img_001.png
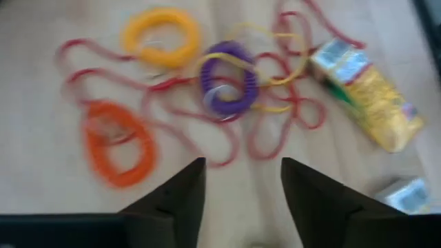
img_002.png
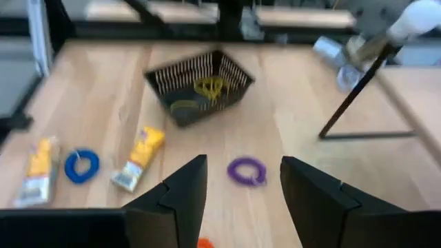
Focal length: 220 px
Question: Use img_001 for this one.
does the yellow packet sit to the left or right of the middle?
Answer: right

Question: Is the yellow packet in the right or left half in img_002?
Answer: left

